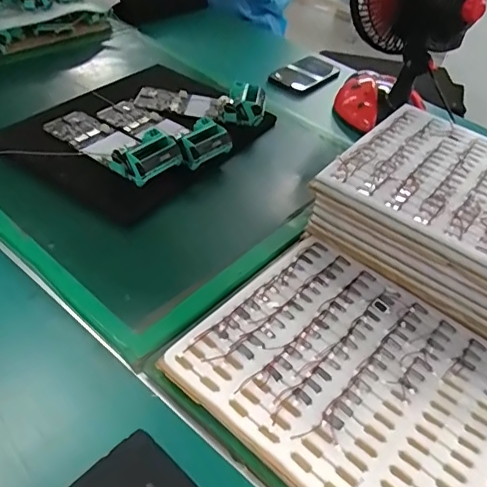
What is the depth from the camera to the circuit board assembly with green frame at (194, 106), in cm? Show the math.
Edges: (137, 94), (265, 108)
Physical size across the line of sight ~ 19.5 cm
Size in pixels = sqrt((265 - 137)**2 + (108 - 94)**2) = 129 px
Focal length ~ 490 px
Distance from the camera = focal length * physical size / size in pixels = 490 * 19.5 / 129 = 74.1 cm
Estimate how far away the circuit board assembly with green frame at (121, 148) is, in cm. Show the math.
Edges: (43, 126), (182, 161)
Physical size across the line of sight ~ 18.4 cm
Size in pixels = sqrt((182 - 43)**2 + (161 - 126)**2) = 143 px
Distance from the camera = focal length * physical size / size in pixels = 490 * 18.4 / 143 = 63.0 cm
